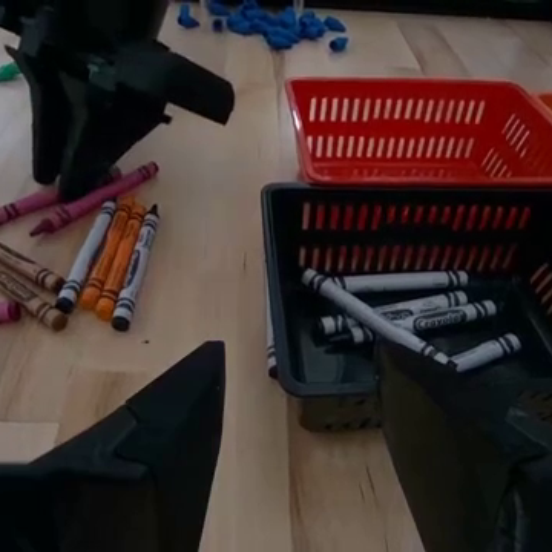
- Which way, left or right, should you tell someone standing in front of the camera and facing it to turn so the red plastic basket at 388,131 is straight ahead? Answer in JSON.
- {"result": "left"}
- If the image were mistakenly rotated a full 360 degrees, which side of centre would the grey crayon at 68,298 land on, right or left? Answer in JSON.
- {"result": "left"}
